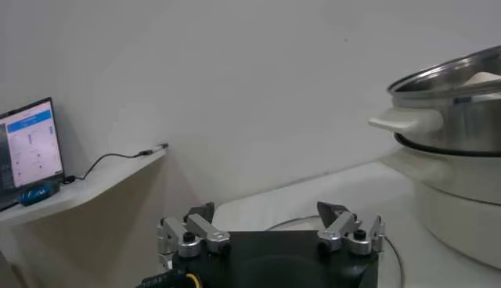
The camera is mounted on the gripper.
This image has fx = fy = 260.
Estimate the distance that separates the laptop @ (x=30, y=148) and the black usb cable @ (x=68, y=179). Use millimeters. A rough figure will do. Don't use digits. Two hundred eight millimetres.
